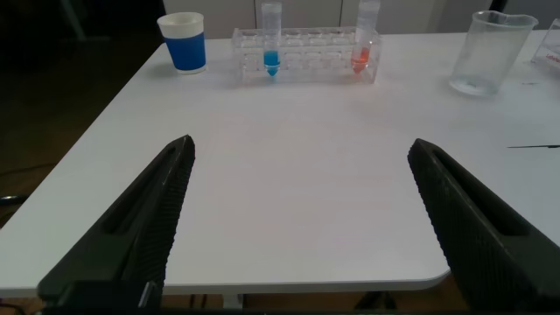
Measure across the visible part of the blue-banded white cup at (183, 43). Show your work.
Actual size ≈ 6.4 cm
Edges: (166, 44), (204, 42)
Size in the image = √((204 − 166)² + (44 − 42)²) = 38 px
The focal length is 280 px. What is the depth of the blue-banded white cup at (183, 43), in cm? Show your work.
Distance from the camera = focal length × actual size / size in the image = 280 × 6.4 / 38 = 47.2 cm
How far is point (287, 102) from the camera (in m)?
0.439
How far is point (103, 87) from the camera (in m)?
2.172
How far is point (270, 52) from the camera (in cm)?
45.5
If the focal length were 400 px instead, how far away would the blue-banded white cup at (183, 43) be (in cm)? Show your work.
Distance from the camera = focal length × actual size / size in the image = 400 × 6.4 / 38 = 67.4 cm
